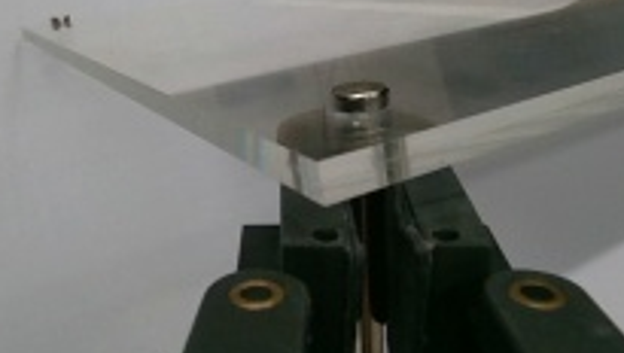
**At which pixel can you see the thin metal pin, and how far away, in cm? Answer "unknown" if you can't see it.**
<360, 98>, 10.0 cm

